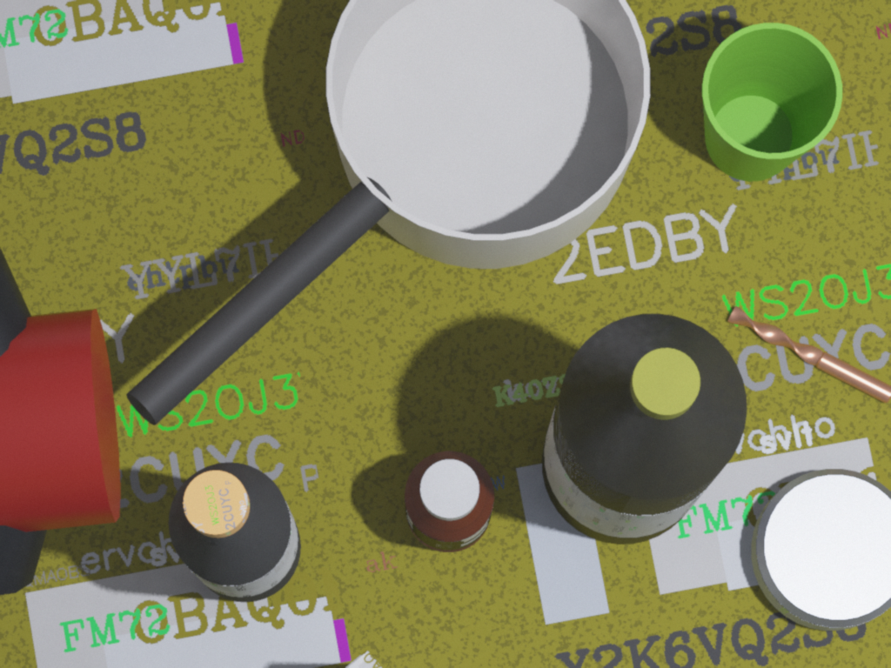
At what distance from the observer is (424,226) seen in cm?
155.8

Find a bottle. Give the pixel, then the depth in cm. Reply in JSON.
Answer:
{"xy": [235, 531], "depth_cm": 141.1}

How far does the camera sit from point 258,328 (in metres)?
1.540

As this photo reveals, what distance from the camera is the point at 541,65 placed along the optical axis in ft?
5.464

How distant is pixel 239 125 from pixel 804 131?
0.311m

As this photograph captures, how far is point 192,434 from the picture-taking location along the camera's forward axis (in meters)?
1.635

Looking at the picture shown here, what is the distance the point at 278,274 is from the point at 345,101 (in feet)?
0.521

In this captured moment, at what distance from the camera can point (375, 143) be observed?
5.439 ft

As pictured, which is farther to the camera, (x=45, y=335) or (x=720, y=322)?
(x=720, y=322)

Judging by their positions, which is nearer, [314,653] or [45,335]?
[45,335]

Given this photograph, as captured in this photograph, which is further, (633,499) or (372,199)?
(372,199)

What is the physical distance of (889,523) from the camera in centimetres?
159.4

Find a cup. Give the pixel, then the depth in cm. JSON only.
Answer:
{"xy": [768, 99], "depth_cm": 166.3}

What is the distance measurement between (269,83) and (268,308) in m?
0.181

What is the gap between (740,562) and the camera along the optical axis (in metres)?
1.626

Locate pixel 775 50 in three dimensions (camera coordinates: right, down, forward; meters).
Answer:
(0.176, -0.151, 1.594)

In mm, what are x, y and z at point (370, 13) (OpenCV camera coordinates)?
(-41, -174, 1625)

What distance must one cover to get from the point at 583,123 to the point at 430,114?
85 mm

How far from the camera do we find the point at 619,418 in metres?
1.362
